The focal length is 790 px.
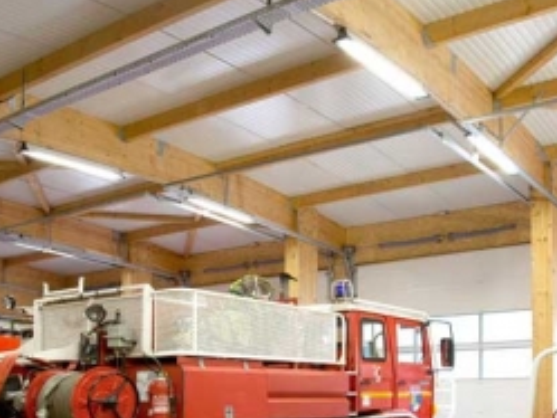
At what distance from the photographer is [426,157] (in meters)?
12.7

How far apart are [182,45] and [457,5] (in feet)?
9.53

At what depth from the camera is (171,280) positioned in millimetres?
19083

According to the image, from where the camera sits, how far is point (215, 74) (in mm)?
9727

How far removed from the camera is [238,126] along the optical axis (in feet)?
37.2

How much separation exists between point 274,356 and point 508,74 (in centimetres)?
473

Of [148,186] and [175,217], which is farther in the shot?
[175,217]

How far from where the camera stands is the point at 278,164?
509 inches

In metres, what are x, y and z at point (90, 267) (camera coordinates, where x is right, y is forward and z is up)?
(-4.69, 19.64, -1.47)

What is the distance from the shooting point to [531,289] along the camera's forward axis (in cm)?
1282

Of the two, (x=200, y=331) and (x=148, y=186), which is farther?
(x=148, y=186)

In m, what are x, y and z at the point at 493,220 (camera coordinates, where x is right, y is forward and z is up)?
(3.89, 14.20, -0.21)

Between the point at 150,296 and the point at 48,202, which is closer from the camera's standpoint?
the point at 150,296

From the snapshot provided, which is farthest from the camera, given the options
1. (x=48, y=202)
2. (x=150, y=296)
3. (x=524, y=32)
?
(x=48, y=202)

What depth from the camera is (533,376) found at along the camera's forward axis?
6.38 metres

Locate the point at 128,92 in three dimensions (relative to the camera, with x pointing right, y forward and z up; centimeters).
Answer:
(-194, 1029, 150)

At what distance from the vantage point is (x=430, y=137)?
1170 centimetres

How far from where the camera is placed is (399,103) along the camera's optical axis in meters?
10.5

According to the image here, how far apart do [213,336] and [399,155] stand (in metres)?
6.58

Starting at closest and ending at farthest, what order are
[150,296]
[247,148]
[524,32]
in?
[150,296] → [524,32] → [247,148]

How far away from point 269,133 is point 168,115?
5.17 feet

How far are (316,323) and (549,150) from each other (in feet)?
19.0

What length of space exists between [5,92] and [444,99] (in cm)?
519
